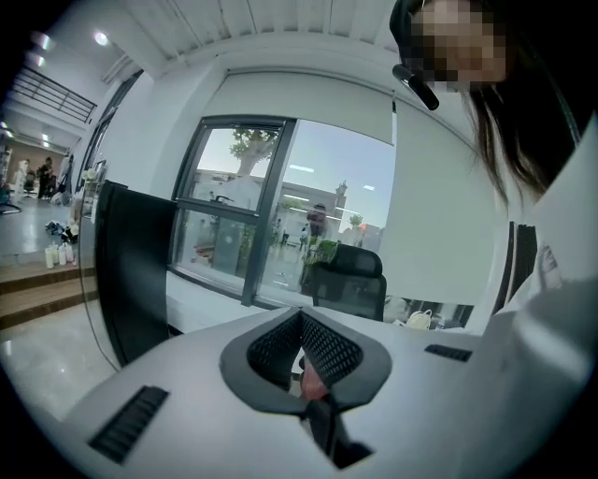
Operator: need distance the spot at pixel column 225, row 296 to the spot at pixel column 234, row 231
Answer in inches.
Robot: about 21.6 in
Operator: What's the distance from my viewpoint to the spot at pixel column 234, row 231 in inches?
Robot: about 43.8 in
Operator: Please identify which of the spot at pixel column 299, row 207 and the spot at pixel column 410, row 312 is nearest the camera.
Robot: the spot at pixel column 299, row 207
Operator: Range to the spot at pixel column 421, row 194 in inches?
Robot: about 35.3 in
